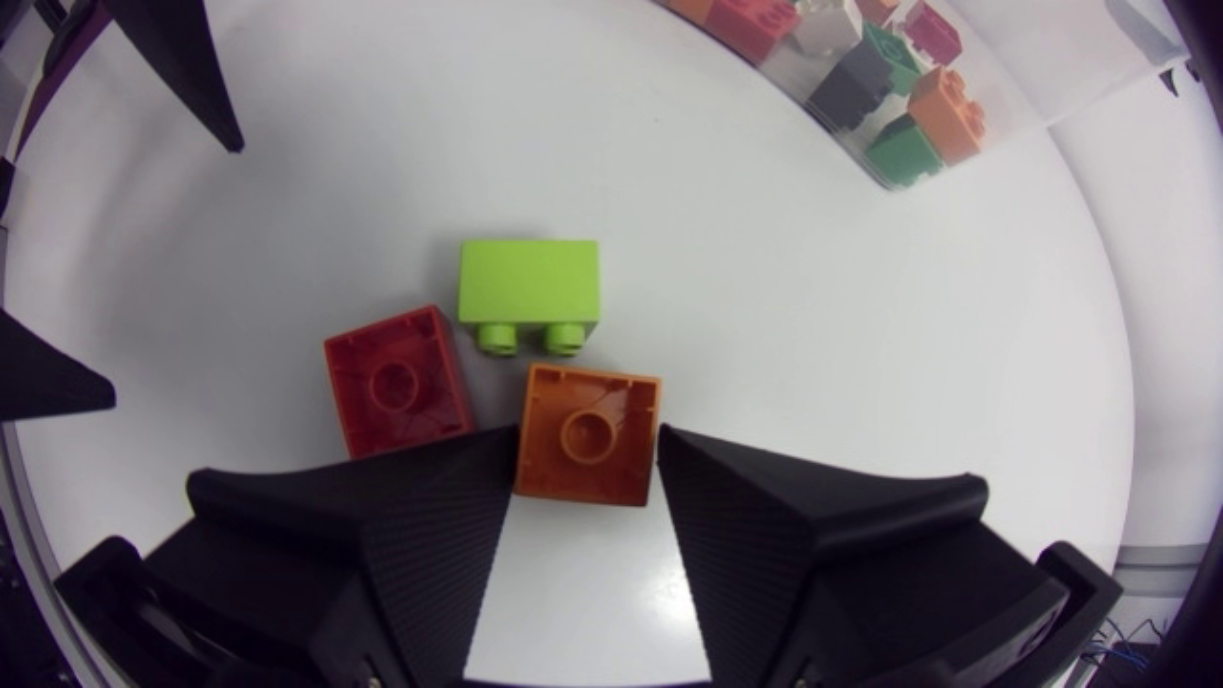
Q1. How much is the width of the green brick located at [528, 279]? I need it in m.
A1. That'd be about 0.020 metres.

